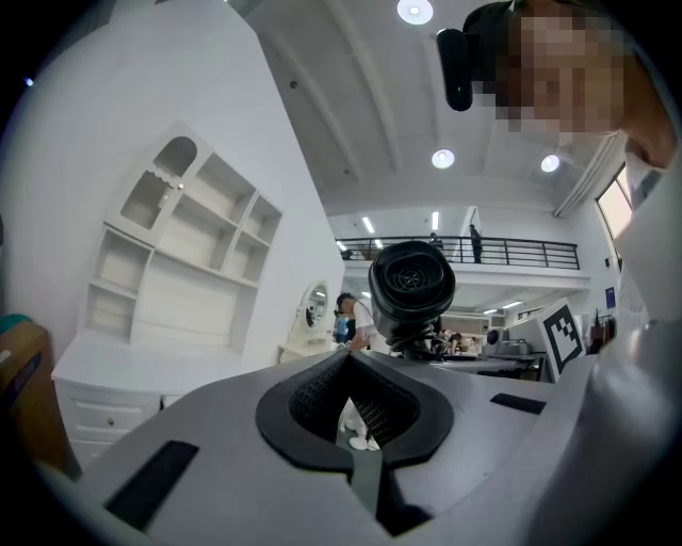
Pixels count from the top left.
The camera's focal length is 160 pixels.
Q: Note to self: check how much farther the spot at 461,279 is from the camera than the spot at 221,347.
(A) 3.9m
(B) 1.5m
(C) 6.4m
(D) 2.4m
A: D
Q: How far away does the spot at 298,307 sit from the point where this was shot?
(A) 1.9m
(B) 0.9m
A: A
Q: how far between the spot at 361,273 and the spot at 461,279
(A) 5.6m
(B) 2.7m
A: B
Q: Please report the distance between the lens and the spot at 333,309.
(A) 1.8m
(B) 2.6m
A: B
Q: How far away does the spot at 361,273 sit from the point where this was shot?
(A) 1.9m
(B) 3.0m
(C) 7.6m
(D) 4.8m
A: D
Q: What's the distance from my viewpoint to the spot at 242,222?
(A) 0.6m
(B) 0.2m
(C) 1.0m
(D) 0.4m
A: C
